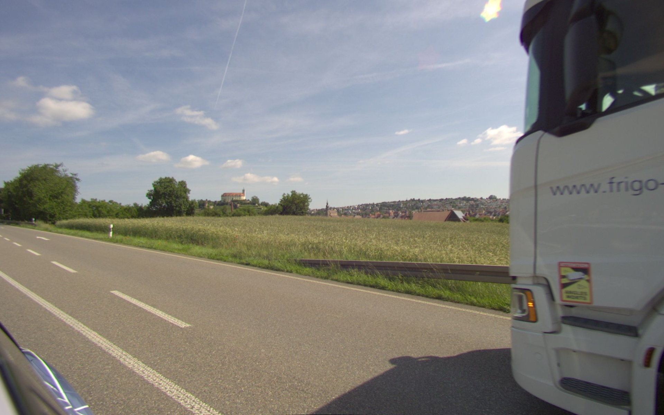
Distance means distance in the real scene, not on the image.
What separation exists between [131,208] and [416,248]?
6751cm

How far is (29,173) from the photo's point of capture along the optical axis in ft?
218

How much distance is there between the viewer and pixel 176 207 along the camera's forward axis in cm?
6853

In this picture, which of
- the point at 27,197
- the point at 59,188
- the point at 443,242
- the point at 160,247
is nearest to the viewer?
the point at 443,242

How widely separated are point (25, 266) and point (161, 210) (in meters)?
66.4

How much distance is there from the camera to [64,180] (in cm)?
7184

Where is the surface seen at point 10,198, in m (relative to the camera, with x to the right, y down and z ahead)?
(-69.84, -1.61, 76.10)

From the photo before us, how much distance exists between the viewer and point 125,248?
56.8 feet

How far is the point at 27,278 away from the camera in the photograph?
8179 mm

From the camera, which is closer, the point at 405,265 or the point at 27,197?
the point at 405,265

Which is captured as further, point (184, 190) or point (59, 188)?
point (184, 190)

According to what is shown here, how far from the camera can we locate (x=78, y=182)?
76.3 meters

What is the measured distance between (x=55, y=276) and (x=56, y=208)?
63.4 meters

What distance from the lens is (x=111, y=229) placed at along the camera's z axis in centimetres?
2751

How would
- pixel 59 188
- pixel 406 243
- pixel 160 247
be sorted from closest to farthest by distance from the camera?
1. pixel 406 243
2. pixel 160 247
3. pixel 59 188

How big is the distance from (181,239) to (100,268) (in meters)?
9.06

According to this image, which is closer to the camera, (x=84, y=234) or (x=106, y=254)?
(x=106, y=254)

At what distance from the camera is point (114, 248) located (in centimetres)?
1672

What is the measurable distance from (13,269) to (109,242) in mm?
11724

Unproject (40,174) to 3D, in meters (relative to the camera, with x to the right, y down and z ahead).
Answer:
(-55.50, -6.04, 66.83)

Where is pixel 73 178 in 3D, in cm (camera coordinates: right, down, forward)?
(-5518, -596, 7510)

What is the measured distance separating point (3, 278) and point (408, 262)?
10.8 meters

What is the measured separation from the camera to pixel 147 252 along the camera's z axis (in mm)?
14877
